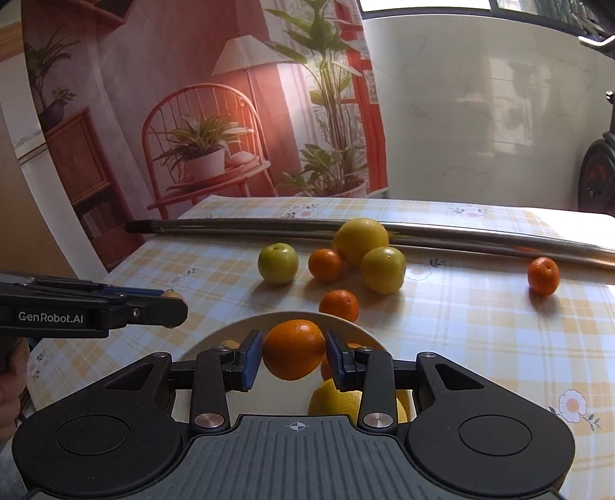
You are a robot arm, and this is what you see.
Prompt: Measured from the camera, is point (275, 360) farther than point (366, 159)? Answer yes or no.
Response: No.

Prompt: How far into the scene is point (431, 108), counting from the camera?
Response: Roughly 105.0 cm.

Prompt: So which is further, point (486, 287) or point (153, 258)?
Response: It's point (153, 258).

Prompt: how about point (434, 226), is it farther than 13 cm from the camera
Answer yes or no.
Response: Yes.

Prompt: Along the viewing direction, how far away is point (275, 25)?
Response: I'd estimate 71.6 cm.

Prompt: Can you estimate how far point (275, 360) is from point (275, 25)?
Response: It comes to 105.0 cm.

